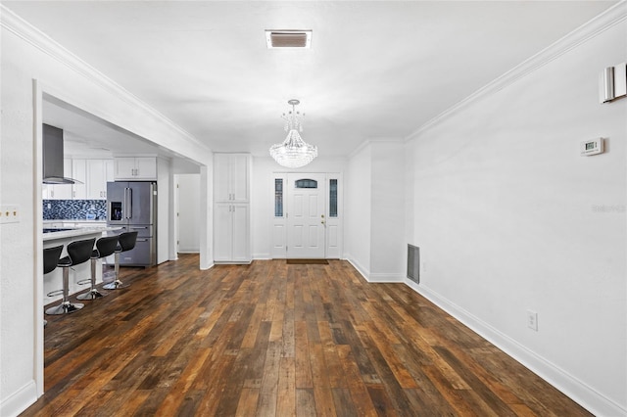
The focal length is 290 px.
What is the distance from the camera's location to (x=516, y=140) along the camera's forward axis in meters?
2.50

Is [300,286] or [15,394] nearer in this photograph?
[15,394]

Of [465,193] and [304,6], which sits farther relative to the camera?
[465,193]

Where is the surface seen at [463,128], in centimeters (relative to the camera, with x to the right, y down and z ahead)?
(173, -92, 328)

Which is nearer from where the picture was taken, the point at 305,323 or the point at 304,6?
the point at 304,6

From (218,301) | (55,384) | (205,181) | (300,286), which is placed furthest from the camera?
(205,181)

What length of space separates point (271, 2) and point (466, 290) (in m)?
3.28

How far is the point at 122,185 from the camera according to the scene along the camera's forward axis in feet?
19.6

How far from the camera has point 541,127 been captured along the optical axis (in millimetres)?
2260

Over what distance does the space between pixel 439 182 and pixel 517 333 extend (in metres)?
2.00

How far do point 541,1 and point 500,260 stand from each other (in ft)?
6.73

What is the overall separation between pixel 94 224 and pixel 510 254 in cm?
761

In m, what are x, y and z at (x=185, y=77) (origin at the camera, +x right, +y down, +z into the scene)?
(-1.17, -1.19, 2.60)

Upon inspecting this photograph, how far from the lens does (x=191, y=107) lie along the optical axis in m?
3.37

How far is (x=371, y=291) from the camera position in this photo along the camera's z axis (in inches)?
175

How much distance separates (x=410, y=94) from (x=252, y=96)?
5.50 feet

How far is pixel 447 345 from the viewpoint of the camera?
271 cm

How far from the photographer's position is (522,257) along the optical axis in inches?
96.0

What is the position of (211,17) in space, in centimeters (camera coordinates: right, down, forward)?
(-64, -119, 178)

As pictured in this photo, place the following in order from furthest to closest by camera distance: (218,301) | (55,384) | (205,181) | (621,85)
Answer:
(205,181), (218,301), (55,384), (621,85)

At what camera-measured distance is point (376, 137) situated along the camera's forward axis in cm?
485

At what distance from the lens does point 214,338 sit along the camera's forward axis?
2.80 meters

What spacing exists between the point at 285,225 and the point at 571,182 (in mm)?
5613
